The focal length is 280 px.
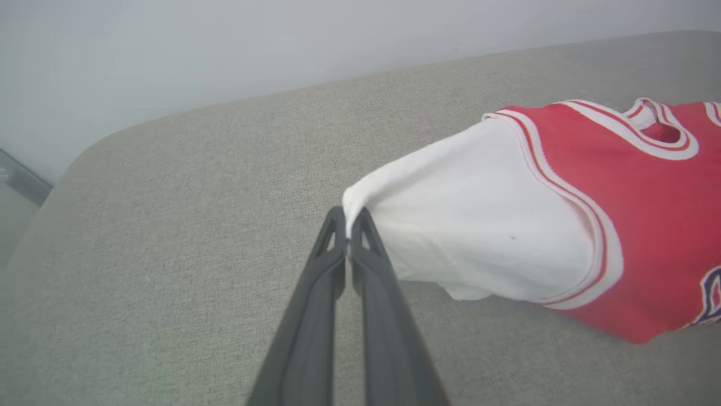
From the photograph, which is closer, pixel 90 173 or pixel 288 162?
pixel 288 162

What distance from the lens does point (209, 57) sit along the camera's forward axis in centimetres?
47.8

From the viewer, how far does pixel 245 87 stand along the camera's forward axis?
0.530m

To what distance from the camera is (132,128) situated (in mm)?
379

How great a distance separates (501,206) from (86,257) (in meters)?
0.345

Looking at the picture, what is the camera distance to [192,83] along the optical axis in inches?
19.92

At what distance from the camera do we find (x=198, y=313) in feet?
0.659

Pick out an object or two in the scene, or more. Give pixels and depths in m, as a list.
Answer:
- pale wall (225, 50): 0.472 m

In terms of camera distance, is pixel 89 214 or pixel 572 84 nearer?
pixel 89 214

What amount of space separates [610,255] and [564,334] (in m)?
0.084

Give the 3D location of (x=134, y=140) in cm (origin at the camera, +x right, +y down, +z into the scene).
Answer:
(-30.0, -7.2, 35.5)

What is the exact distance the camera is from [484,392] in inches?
6.38

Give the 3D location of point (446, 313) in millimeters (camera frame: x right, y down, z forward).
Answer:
(60, 82, 187)

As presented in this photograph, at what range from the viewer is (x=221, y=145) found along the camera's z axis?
1.042 feet

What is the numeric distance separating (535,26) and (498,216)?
0.615 meters

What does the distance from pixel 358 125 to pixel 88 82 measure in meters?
0.526

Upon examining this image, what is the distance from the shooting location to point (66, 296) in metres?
0.223

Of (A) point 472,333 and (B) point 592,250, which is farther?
(A) point 472,333
